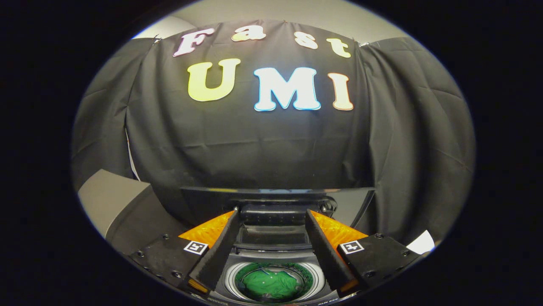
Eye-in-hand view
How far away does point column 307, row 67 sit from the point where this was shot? 655 millimetres
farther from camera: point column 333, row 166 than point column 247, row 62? yes
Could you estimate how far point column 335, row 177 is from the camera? 904 millimetres
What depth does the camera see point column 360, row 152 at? 811 millimetres
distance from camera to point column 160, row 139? 627 millimetres
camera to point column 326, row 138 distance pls 797 millimetres
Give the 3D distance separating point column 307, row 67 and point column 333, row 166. 752 millimetres
